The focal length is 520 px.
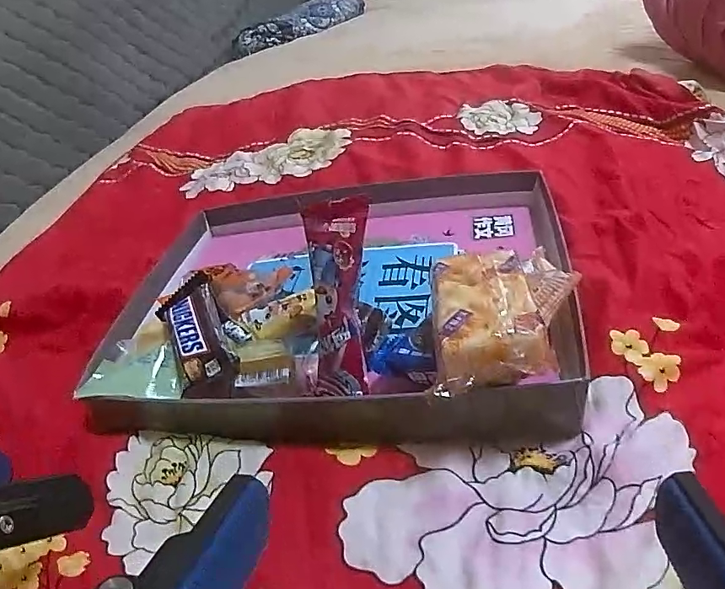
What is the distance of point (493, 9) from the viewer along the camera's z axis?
3.805 ft

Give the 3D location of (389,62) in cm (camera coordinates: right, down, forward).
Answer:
(3.3, -40.8, 84.9)

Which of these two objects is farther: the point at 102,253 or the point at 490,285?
the point at 102,253

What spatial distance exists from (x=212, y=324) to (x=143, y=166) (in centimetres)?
47.0

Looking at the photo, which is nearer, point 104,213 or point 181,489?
point 181,489

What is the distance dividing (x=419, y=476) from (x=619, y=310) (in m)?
0.157

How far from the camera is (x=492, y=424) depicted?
0.238 meters

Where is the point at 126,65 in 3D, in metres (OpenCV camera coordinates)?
(-0.529, -0.492, 0.960)

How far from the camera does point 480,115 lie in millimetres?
547

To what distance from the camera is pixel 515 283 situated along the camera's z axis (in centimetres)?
24.0

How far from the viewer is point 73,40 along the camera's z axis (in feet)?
2.671

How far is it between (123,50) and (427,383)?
3.475 ft

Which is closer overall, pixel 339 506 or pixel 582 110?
pixel 339 506

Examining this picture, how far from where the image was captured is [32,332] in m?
0.425

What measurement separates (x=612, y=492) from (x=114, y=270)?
445 millimetres

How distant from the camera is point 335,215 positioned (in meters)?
0.241

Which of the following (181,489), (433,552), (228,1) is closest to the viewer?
(433,552)

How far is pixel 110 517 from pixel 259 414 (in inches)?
4.36

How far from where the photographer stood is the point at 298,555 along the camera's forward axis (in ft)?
0.700

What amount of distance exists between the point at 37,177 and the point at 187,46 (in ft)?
1.889

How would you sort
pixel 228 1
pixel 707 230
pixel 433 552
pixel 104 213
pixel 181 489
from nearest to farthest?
pixel 433 552 < pixel 181 489 < pixel 707 230 < pixel 104 213 < pixel 228 1

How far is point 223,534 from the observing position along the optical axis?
0.094 meters

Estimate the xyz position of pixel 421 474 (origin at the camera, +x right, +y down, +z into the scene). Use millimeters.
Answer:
(26, 86, 236)
